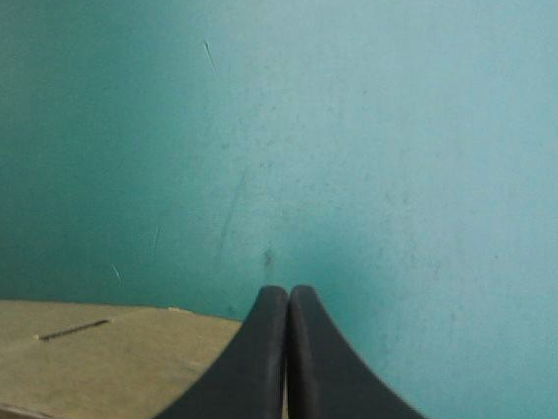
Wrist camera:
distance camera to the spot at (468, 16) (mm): 296
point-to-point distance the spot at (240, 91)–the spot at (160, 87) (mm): 53
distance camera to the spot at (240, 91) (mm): 308
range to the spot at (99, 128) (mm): 317
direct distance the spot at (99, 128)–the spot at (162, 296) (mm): 116
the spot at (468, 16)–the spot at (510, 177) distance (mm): 101
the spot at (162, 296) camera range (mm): 305
